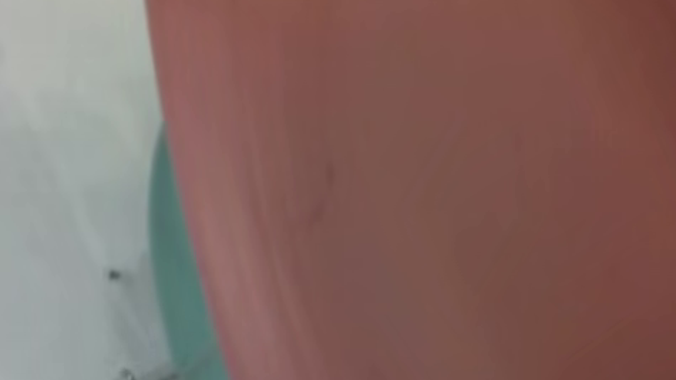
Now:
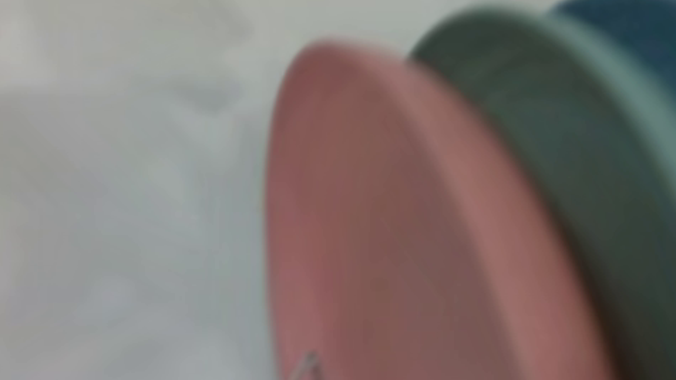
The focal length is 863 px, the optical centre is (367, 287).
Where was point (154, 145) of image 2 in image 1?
out of view
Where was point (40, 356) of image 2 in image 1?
out of view
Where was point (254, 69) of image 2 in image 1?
[13, 83]
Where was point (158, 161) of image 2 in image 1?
out of view
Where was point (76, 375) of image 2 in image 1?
out of view
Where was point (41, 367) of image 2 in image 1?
out of view
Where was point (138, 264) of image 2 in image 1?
out of view
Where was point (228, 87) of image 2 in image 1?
out of view
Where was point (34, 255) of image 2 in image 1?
out of view
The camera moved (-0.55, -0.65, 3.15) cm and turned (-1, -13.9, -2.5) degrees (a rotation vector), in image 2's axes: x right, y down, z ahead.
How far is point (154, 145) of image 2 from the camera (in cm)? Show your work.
Match in image 1: out of view, so can't triangulate
Estimated depth ~ 36.7 cm
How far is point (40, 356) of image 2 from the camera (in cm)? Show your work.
Match in image 1: out of view, so can't triangulate
Estimated depth ~ 33.0 cm
